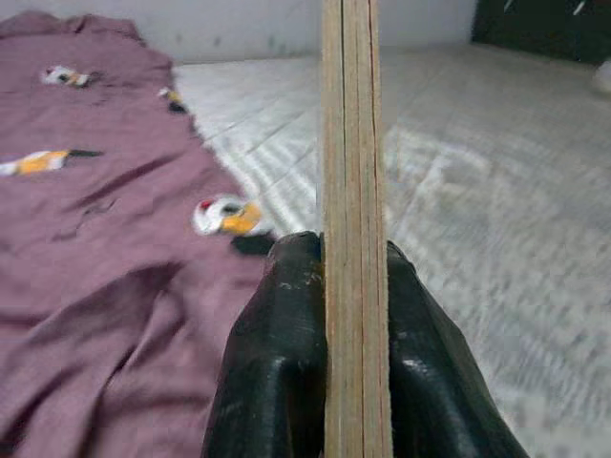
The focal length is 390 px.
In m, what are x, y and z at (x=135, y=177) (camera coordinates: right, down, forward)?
(-0.222, -0.066, 0.496)

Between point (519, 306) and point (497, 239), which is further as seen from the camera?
point (497, 239)

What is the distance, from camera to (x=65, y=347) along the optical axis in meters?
0.230

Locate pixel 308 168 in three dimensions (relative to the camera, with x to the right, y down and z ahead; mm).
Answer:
(1, -91, 582)

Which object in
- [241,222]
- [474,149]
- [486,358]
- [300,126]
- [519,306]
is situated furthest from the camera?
[300,126]

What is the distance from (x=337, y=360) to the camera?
6.0cm

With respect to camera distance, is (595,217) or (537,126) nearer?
(595,217)

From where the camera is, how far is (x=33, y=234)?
38.7 centimetres

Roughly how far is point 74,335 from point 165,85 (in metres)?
0.798

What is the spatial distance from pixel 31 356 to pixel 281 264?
0.735 feet

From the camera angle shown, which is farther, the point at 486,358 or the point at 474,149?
the point at 474,149

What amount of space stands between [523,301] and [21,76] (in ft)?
3.413

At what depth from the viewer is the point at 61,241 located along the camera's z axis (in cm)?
37.6

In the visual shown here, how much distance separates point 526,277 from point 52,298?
41.9 centimetres

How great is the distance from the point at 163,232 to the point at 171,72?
90.0 centimetres

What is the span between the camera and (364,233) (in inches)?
2.56

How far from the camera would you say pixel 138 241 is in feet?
1.247

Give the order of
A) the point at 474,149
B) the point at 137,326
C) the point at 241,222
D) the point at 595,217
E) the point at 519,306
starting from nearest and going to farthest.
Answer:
the point at 137,326 → the point at 519,306 → the point at 241,222 → the point at 595,217 → the point at 474,149

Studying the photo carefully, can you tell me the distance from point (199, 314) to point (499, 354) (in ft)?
0.739

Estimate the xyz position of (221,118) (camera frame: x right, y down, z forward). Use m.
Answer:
(-0.175, -0.221, 0.775)

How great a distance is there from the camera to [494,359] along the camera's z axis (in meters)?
0.291

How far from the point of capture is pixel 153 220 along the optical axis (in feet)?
1.355

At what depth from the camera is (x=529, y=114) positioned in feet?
2.649
